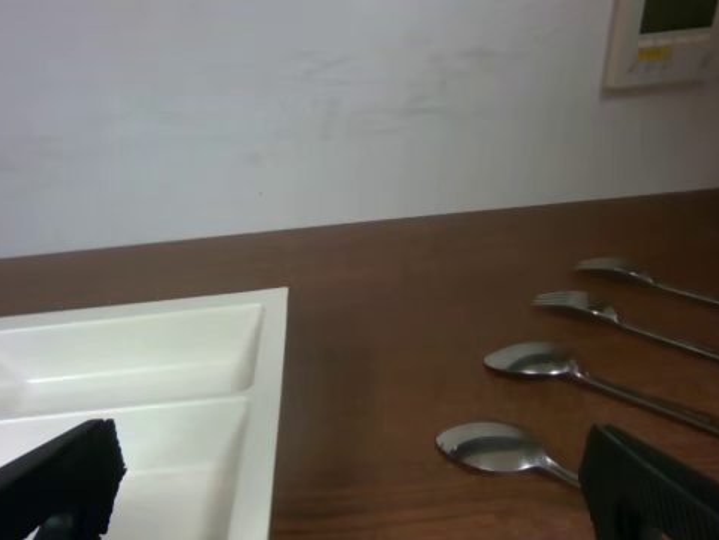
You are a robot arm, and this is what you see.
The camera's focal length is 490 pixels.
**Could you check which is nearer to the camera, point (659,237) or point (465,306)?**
point (465,306)

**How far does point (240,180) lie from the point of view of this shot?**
59.8cm

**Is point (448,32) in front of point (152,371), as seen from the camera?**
no

